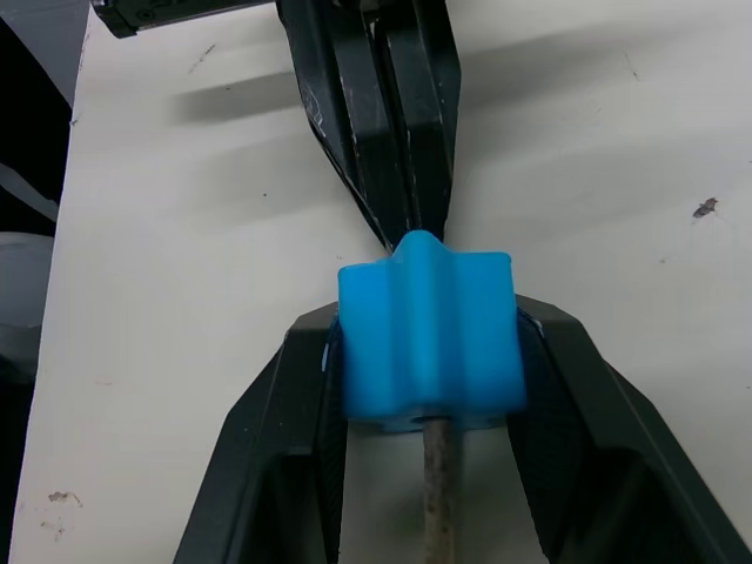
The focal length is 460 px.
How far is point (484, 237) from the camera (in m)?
0.109
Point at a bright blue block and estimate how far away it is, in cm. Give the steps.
Pixel: (429, 311)
Opposite edges: (343, 335), (516, 325)
Size in pixels = sqrt((516 - 343)**2 + (335 - 325)**2) = 173 px
True size ~ 3.0 cm
Depth = focal length * true size / size in pixels = 460 * 3.0 / 173 = 8.0 cm
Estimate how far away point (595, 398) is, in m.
0.062
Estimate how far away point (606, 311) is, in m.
0.099
